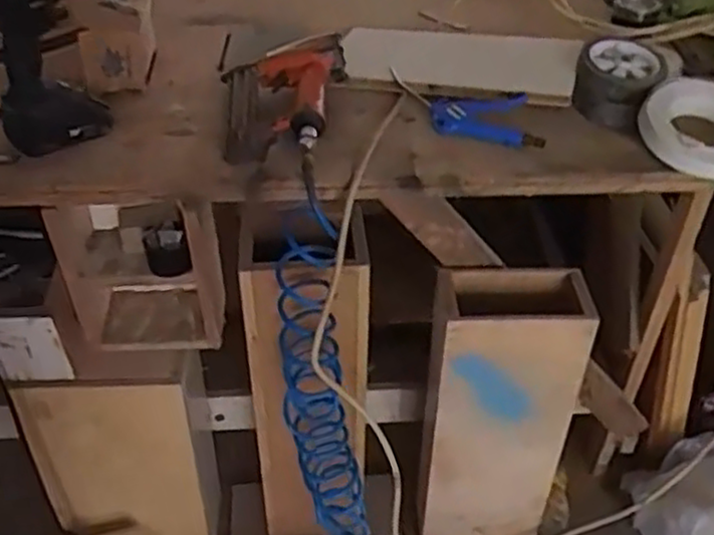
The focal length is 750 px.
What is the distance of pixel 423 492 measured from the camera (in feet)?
4.327

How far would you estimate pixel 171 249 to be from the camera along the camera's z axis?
1017 mm

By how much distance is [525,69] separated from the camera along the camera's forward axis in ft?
3.828

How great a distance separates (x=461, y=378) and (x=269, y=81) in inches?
20.34

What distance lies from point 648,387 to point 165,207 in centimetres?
97.0

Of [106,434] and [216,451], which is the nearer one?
[106,434]

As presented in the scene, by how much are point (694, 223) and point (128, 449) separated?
0.960 m

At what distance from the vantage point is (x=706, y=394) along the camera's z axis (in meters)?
1.677

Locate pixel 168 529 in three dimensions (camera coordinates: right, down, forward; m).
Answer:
(-0.339, 0.471, 1.344)

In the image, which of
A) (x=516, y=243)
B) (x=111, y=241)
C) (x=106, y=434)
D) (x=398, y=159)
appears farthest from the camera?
(x=516, y=243)

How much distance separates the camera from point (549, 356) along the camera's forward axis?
43.27 inches

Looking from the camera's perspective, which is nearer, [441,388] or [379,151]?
[379,151]

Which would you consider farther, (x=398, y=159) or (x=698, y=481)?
(x=698, y=481)

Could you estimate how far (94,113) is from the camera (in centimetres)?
98.0

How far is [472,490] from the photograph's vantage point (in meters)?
1.308

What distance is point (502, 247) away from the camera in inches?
79.96

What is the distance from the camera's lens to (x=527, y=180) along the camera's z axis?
3.064 ft

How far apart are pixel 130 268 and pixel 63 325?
12.8cm

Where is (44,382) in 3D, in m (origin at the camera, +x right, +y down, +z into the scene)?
(-0.462, 0.171, 1.107)

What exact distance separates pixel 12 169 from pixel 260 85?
349 mm

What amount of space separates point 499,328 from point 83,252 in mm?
596

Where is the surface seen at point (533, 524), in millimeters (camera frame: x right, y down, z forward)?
(330, 480, 1400)

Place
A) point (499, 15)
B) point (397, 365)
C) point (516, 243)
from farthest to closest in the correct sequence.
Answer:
1. point (516, 243)
2. point (397, 365)
3. point (499, 15)
